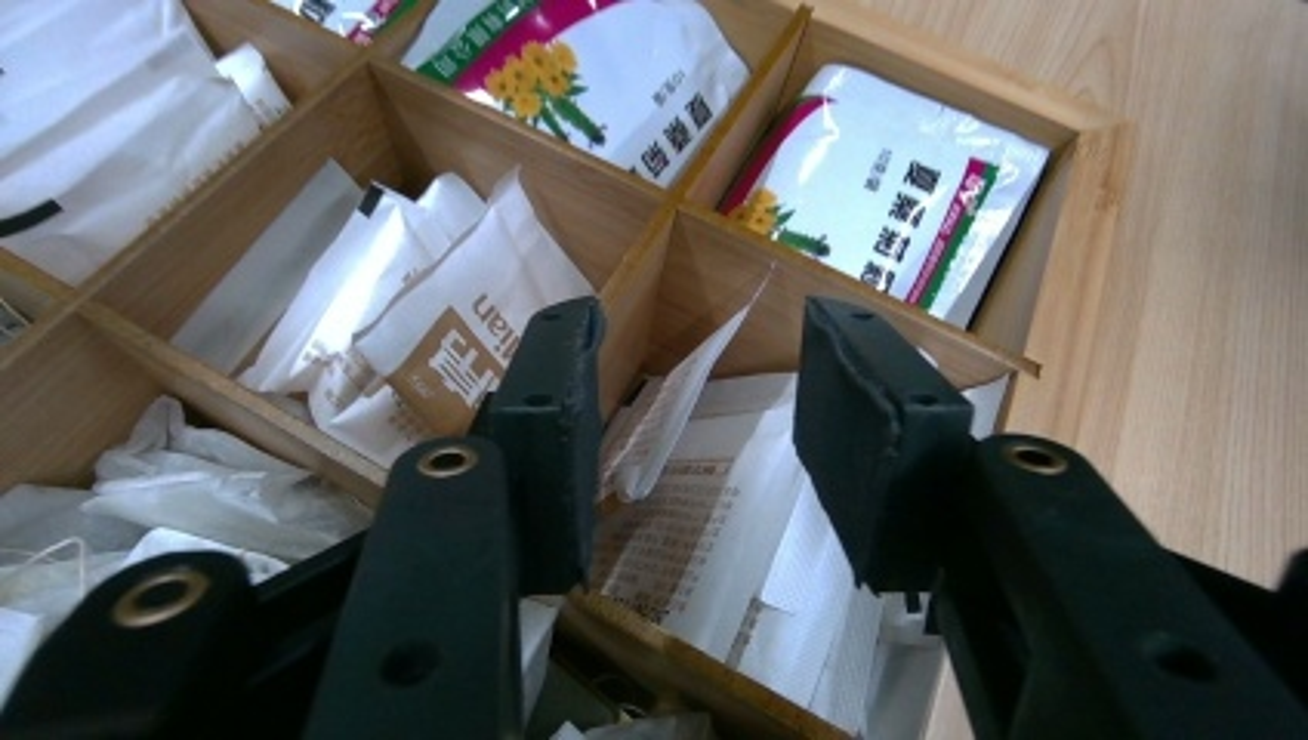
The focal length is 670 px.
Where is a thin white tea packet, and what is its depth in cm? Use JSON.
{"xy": [886, 183], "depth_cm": 15.1}
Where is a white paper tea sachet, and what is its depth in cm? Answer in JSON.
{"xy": [442, 340], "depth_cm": 12.1}
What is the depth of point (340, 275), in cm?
12.5
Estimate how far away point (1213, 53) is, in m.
0.302
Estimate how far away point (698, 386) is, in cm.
12.9
